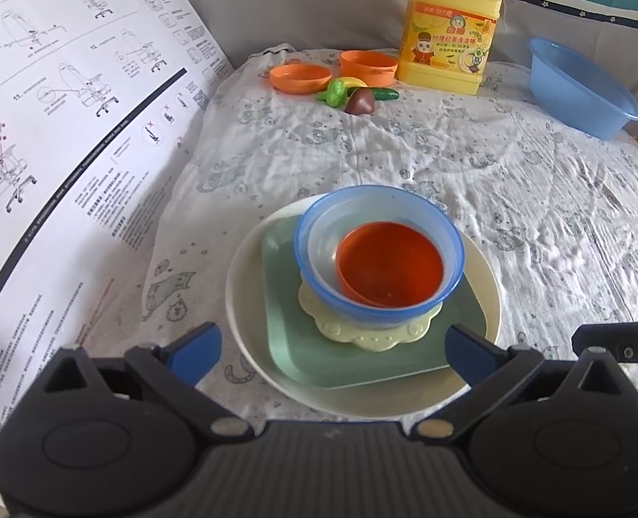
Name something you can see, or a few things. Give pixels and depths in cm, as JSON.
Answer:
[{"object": "scalloped yellow mat", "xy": [366, 332], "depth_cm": 20.8}, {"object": "instruction sheet", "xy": [55, 127], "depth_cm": 25.0}, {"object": "smooth orange bowl", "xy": [389, 263], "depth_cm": 21.5}, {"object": "round cream plate", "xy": [246, 315], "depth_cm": 21.6}, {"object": "square green plate", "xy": [290, 343], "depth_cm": 21.2}]

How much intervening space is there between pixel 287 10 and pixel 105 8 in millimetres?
360

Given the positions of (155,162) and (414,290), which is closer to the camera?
(414,290)

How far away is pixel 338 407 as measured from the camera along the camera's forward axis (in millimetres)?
176

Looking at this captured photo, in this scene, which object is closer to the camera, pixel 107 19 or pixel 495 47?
pixel 107 19

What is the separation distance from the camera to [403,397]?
0.182 m

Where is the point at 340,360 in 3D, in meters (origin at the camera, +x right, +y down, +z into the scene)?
(0.013, 0.061, 0.204)

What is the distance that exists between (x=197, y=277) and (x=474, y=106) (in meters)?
0.473

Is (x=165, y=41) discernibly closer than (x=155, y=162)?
No

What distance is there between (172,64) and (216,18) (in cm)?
24.6

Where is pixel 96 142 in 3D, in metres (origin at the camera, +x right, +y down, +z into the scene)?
(-0.230, -0.116, 0.293)

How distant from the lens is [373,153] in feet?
1.191

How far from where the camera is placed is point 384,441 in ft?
0.192

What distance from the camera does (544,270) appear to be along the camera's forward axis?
10.55 inches

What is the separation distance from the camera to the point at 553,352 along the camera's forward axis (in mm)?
211

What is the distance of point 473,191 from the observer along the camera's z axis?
33.4 centimetres

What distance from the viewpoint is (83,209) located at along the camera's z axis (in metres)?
0.266

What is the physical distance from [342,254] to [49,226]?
248 millimetres
